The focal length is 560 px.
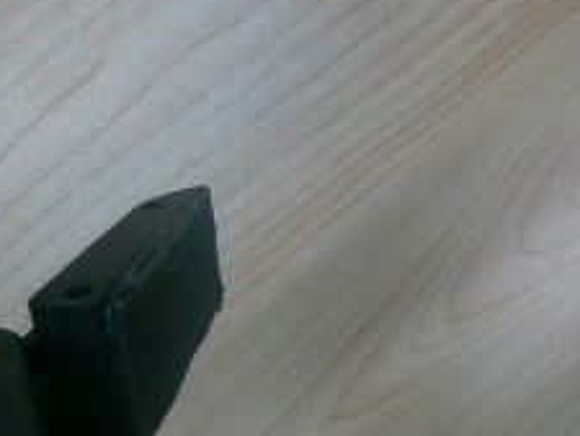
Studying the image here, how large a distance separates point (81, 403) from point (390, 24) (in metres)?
0.146

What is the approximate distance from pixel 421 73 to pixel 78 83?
0.352ft

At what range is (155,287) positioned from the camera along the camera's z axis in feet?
0.271

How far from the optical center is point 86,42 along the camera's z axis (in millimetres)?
189

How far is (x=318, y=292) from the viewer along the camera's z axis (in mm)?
178

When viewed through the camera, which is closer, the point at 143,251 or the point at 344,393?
the point at 143,251

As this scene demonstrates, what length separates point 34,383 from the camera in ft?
0.236

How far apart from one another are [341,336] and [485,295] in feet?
0.158

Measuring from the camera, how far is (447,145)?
0.574 feet

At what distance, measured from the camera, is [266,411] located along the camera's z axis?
17.8 centimetres

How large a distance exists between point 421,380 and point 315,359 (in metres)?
0.034

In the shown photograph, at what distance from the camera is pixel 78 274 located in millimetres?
80

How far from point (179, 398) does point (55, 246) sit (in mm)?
61

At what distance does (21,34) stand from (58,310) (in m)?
0.147

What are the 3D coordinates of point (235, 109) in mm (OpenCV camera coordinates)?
(-16, -34, 183)

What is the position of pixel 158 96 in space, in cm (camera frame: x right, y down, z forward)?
(-4.0, -3.8, 18.6)

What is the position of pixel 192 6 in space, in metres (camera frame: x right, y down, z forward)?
(-0.030, -0.067, 0.186)

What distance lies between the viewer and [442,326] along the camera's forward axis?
0.173 metres

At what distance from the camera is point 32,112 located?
0.623 feet

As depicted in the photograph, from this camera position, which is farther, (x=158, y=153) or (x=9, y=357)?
(x=158, y=153)
